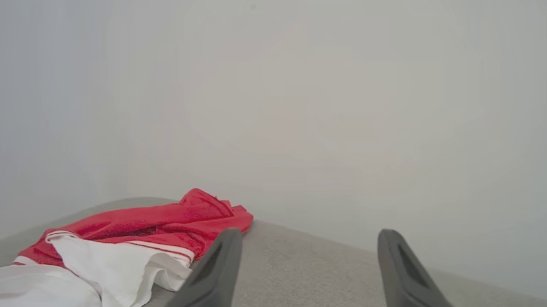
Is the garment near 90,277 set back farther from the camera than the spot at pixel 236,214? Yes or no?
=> no
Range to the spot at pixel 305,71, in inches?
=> 24.0 inches
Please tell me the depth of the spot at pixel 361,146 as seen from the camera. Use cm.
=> 59.3 centimetres
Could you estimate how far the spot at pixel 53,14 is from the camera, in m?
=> 0.881 metres
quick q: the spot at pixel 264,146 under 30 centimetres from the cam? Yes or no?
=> no
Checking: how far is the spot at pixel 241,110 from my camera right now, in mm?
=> 698 millimetres
